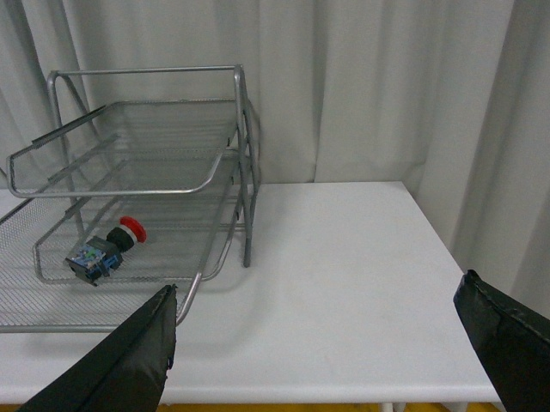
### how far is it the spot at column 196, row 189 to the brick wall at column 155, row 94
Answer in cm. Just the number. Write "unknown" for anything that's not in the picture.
unknown

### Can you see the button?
Yes.

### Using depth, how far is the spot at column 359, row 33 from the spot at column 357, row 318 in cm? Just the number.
46.9

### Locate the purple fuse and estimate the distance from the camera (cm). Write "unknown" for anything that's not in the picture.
unknown

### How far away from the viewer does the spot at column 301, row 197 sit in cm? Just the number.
69.5

